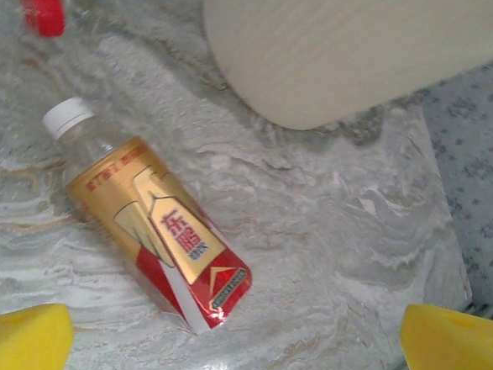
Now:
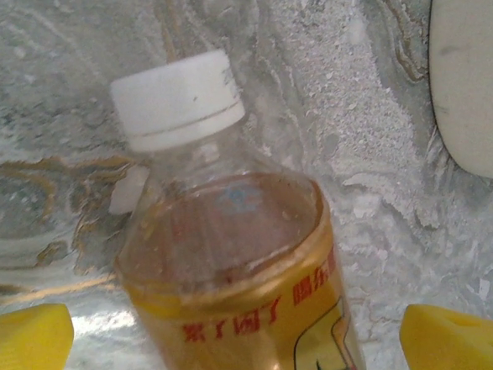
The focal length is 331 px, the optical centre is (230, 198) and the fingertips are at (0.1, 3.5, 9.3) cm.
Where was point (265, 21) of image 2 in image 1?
[114, 88]
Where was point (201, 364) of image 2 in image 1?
[99, 200]
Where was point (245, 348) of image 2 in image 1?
[110, 185]
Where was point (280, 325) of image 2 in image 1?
[120, 173]
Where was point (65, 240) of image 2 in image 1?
[46, 200]
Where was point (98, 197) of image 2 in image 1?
[56, 179]
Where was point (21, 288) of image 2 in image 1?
[31, 224]
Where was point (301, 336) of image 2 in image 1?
[134, 179]
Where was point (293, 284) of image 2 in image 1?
[120, 157]
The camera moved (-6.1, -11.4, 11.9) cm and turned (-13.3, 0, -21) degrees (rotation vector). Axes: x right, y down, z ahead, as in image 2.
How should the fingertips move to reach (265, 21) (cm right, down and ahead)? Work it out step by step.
In image 1: (114, 88)
Lens distortion: small
Without the rotation = (114, 88) rotated by (13.3, 0, 21) degrees = (167, -46)
Disparity in x = 167 - 265 = -98 px
Pixels from centre = 167 - 230 = -63 px
Depth = (focal length * move right - pixels from centre * move ahead) / disparity = (331 * (-6.1) - (-63) * 11.9) / (-98) = (-2019.1 - (-749.7)) / (-98) = -1269.4 / (-98) = 13.0 cm
Right of the camera = (x - centre x) * depth / focal length = (265 - 230) * 13.0 / 331 = 1.4 cm
Down from the camera = (y - centre y) * depth / focal length = (21 - 198) * 13.0 / 331 = -7.0 cm
From the fingertips = (right, down, depth) - fingertips = (1.4, -7.0, 13.0) - (0.1, 3.5, 9.3) = (1.3, -10.5, 3.7) cm
Would the fingertips close on that exact spot? no
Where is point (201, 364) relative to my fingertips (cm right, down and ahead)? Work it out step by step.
In image 1: (99, 200)
Lens distortion: small
Without the rotation = (99, 200) rotated by (13.3, 0, 21) degrees = (116, 74)
Disparity in y = 74 - 364 = -290 px
Pixels from centre = 74 - 198 = -124 px
Depth = (focal length * move down - pixels from centre * move ahead) / disparity = (331 * (-11.4) - (-124) * 11.9) / (-290) = (-3773.4 - (-1475.6)) / (-290) = -2297.8 / (-290) = 7.9 cm
Right of the camera = (x - centre x) * depth / focal length = (201 - 230) * 7.9 / 331 = -0.7 cm
Down from the camera = (y - centre y) * depth / focal length = (364 - 198) * 7.9 / 331 = 4.0 cm
From the fingertips = (right, down, depth) - fingertips = (-0.7, 4.0, 7.9) - (0.1, 3.5, 9.3) = (-0.8, 0.5, -1.4) cm
Would the fingertips close on that exact spot? yes
